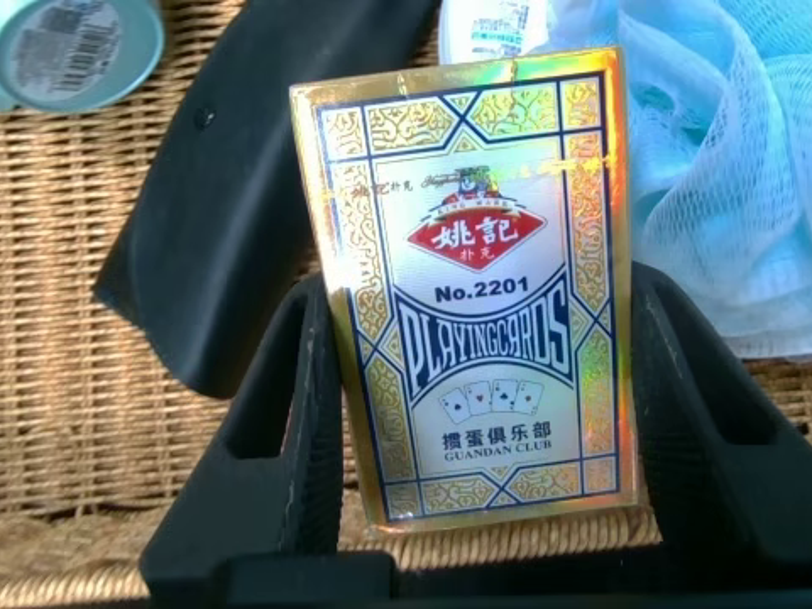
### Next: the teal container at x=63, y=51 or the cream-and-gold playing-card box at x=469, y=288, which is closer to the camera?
The cream-and-gold playing-card box.

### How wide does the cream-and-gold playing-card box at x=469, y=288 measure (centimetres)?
Approximately 5.5 centimeters.

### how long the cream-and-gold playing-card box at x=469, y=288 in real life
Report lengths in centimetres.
Approximately 9.0 centimeters.

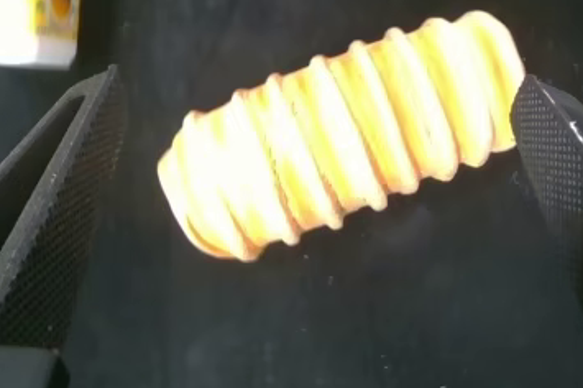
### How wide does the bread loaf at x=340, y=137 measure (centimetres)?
Approximately 6.1 centimeters.

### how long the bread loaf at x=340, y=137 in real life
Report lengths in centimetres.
Approximately 13.9 centimeters.

